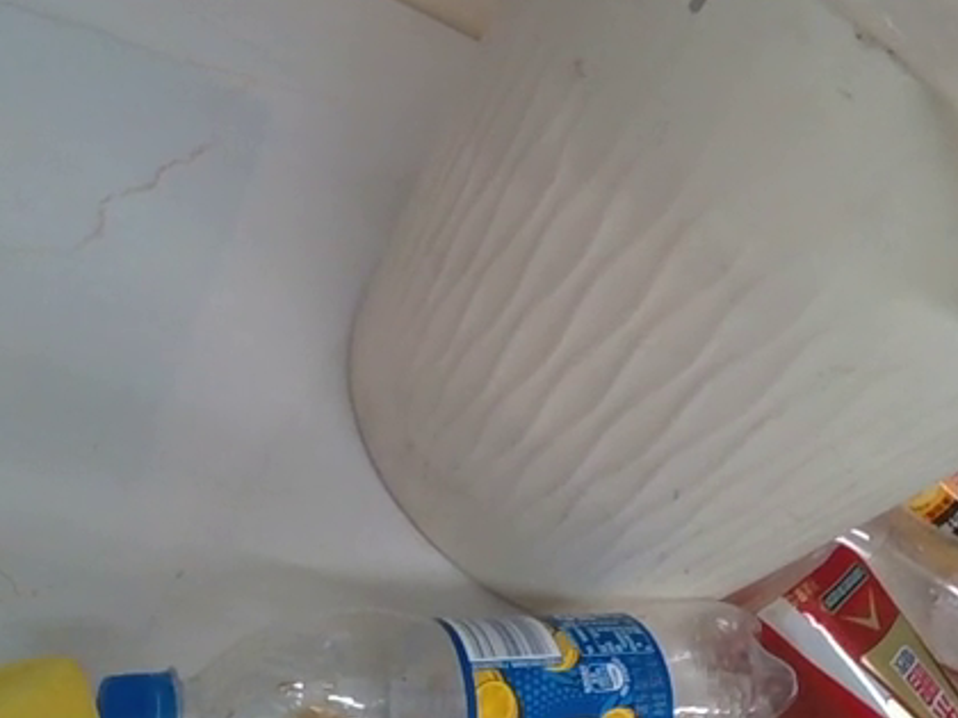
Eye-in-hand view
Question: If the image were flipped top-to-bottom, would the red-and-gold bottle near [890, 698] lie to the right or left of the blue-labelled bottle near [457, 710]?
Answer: right

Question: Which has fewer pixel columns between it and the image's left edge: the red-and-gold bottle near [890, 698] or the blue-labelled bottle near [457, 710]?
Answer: the blue-labelled bottle

